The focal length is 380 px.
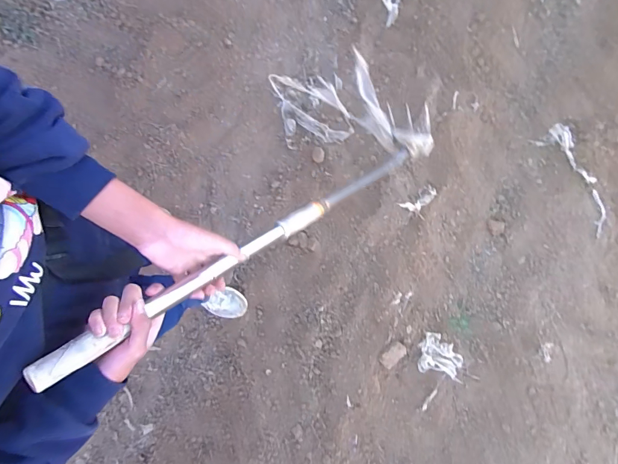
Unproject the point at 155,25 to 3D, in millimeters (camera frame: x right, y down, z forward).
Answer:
(-563, -757, 1380)

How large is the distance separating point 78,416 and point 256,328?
2.984 feet

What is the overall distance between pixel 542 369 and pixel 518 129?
89.0cm

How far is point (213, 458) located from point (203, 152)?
1007 mm

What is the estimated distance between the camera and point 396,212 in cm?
134.3

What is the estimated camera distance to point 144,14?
4.526 ft

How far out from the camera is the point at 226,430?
1.201 meters

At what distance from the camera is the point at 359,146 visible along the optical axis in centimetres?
140.5

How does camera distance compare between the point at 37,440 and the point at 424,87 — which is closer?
the point at 37,440

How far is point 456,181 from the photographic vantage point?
1.413 meters

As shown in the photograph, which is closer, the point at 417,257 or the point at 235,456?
the point at 235,456

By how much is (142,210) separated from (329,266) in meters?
0.952

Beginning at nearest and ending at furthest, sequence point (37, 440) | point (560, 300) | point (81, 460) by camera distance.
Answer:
1. point (37, 440)
2. point (81, 460)
3. point (560, 300)

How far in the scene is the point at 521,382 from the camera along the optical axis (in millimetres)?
1267

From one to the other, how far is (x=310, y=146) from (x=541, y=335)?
1056 mm

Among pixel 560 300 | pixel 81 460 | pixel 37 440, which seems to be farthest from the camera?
pixel 560 300

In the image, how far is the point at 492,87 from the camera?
4.855 ft

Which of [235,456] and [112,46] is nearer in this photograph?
[235,456]

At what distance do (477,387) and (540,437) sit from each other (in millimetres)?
231

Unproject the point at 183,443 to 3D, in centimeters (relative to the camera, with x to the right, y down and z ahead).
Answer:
(-39.7, 66.7, 119.2)

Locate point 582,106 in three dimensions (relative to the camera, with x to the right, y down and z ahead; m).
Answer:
(1.056, -0.482, 1.455)

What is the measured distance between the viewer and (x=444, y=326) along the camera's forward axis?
52.70 inches

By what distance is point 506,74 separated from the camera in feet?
4.903
